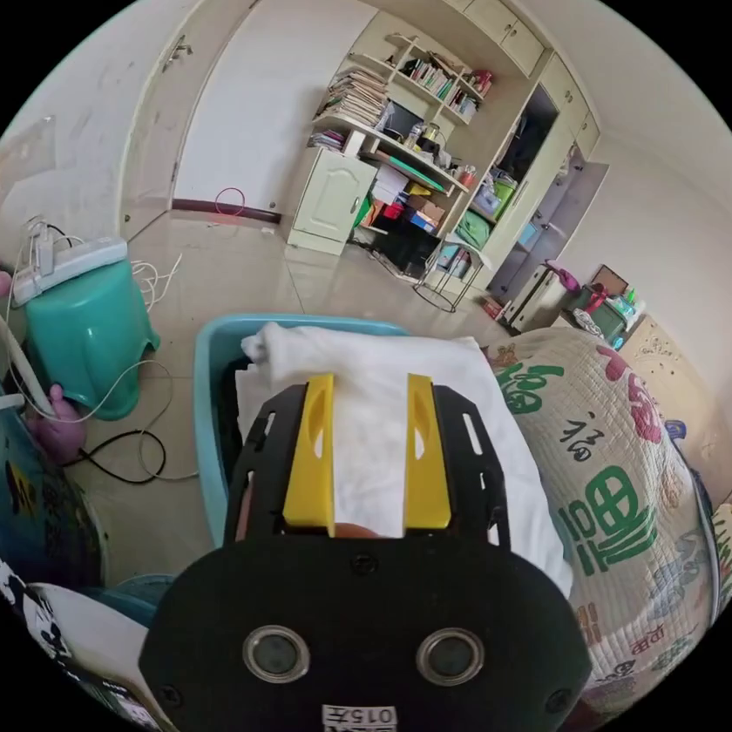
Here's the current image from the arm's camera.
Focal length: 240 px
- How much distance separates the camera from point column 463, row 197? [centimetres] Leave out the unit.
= 192.8
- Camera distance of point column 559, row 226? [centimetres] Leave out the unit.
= 240.4
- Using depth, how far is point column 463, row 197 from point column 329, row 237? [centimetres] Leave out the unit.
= 136.0
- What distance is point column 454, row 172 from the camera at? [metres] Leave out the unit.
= 1.850
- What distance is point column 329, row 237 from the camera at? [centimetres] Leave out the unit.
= 216.8
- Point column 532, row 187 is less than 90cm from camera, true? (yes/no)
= No.
